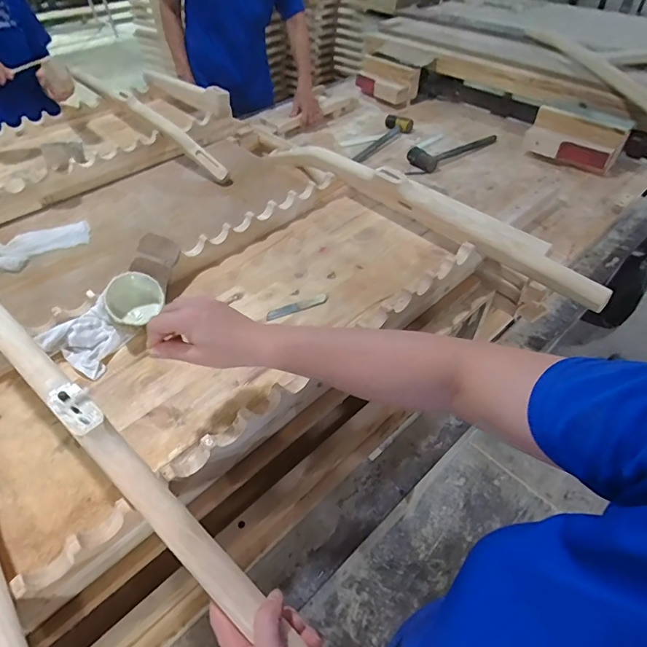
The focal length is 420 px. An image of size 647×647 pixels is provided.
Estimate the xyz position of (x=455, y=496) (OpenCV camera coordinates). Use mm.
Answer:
(430, 565, 1376)

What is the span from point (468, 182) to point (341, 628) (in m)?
1.306

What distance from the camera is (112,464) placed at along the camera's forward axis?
41.4 centimetres

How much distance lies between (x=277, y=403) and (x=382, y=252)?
363 millimetres

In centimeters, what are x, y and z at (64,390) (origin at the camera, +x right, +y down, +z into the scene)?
(-26.2, 6.8, 42.6)

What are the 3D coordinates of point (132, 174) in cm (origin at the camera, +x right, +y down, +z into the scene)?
(-45.0, -35.2, 99.5)

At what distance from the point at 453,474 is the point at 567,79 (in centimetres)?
133.1

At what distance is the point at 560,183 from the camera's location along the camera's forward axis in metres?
1.189

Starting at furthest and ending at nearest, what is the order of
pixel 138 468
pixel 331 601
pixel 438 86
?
pixel 438 86
pixel 331 601
pixel 138 468

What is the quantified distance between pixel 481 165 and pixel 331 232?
76.3 centimetres

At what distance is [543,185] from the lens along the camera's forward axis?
3.626ft

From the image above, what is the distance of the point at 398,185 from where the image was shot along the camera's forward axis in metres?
0.746

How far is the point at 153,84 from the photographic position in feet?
3.865

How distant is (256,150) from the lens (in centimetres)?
129.7

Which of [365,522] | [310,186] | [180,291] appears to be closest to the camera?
[365,522]

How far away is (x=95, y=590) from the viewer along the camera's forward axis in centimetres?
43.7

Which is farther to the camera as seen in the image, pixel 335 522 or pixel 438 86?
pixel 438 86

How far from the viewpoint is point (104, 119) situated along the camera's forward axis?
3.809ft

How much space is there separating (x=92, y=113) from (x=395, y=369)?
1243 mm

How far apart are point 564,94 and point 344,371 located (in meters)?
1.450

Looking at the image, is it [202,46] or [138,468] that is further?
[202,46]

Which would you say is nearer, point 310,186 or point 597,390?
point 597,390

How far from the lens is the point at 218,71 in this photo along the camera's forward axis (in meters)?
1.509
